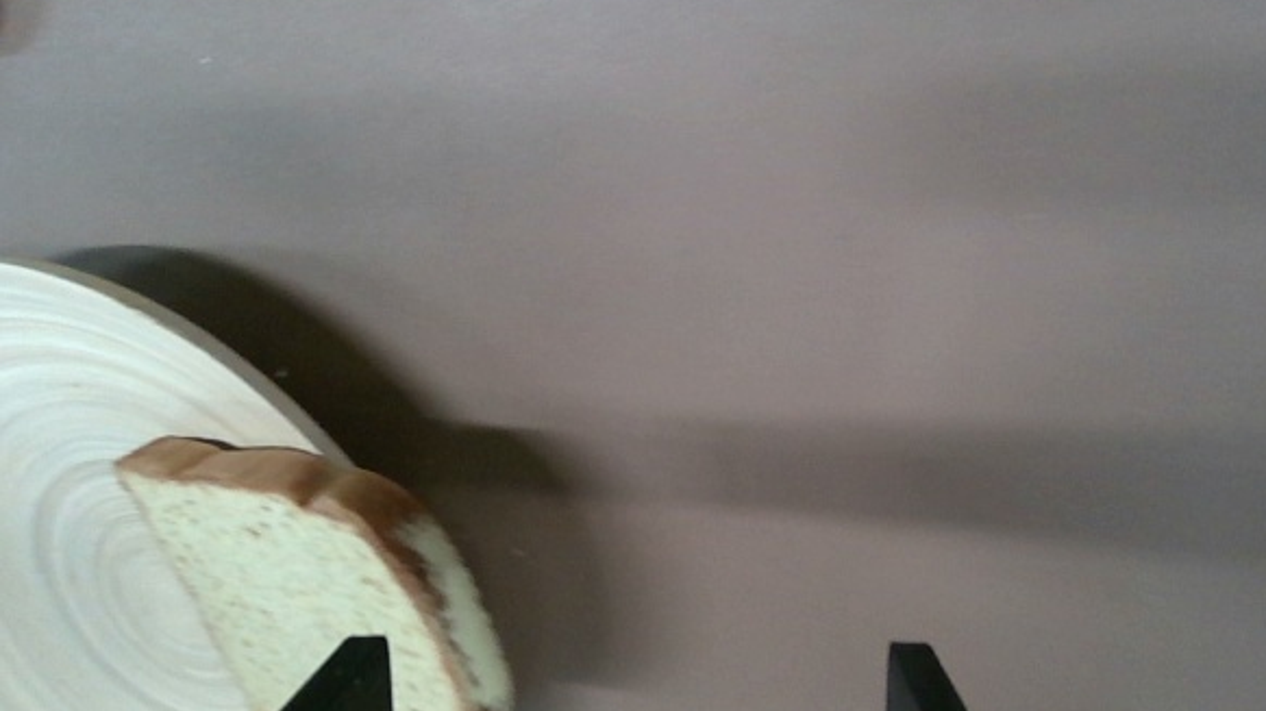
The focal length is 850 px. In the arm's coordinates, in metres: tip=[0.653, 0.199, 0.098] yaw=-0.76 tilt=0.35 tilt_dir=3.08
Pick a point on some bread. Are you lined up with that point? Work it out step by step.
Bread: at (296, 551)
Spot straight below the gripper: (749, 450)
Error right in the image ≈ -0.118 m
Error up in the image ≈ -0.020 m
Image right, in the arm's axes = (cos(yaw), sin(yaw)) = (cos(-0.76), sin(-0.76)) = (0.725, -0.689)
Image up, in the arm's axes = (-sin(yaw), cos(yaw)) = (0.689, 0.725)
Move = error right × image right + error up × image up = -0.118 × (0.725, -0.689) + (-0.020) × (0.689, 0.725) = (-0.099, 0.067) m
Target = tip + move = (0.653, 0.199) + (-0.099, 0.067) = (0.554, 0.266) m
Length of the move = √((-0.099)² + 0.067²) = 0.120 m
Lined up (within 0.02 m)? 0.120 ≥ 0.02, so no
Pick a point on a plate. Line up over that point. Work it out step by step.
Plate: at (118, 681)
Spot straight below the gripper: (749, 450)
Error right in the image ≈ -0.271 m
Error up in the image ≈ -0.139 m
Image right, in the arm's axes = (cos(yaw), sin(yaw)) = (cos(-0.76), sin(-0.76)) = (0.725, -0.689)
Image up, in the arm's axes = (-sin(yaw), cos(yaw)) = (0.689, 0.725)
Move = error right × image right + error up × image up = -0.271 × (0.725, -0.689) + (-0.139) × (0.689, 0.725) = (-0.292, 0.086) m
Target = tip + move = (0.653, 0.199) + (-0.292, 0.086) = (0.361, 0.285) m
Length of the move = √((-0.292)² + 0.086²) = 0.304 m
Already lined up (within 0.02 m)? 0.304 ≥ 0.02, so no
